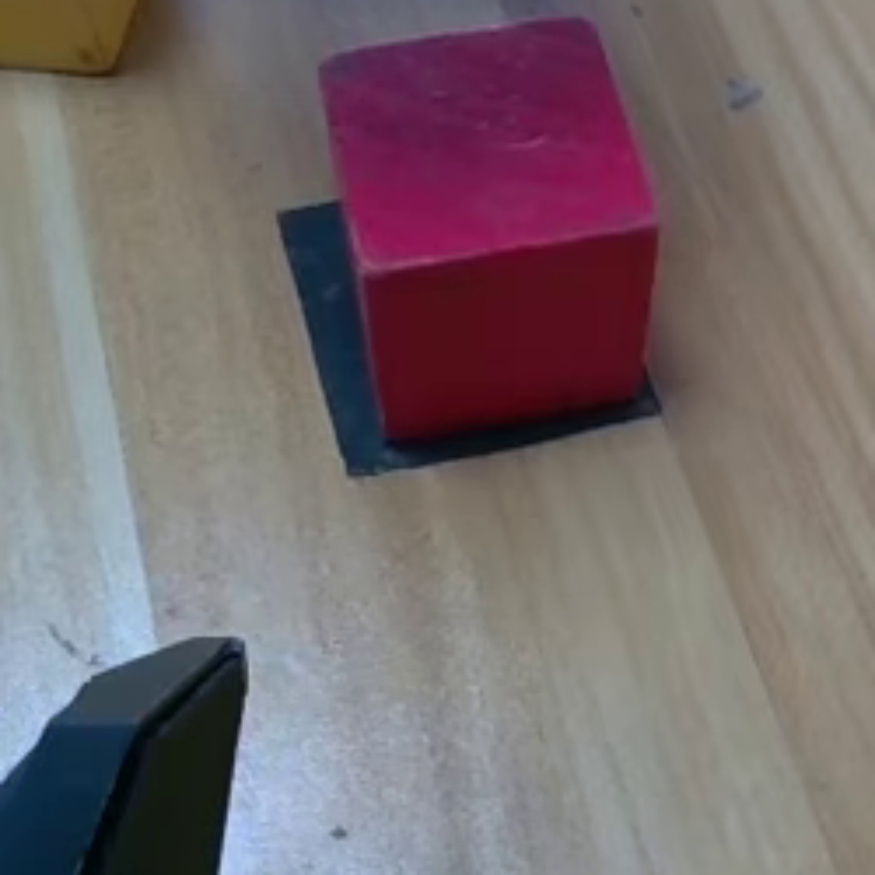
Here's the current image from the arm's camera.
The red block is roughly 4.1cm across.
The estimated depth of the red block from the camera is 18.8cm.
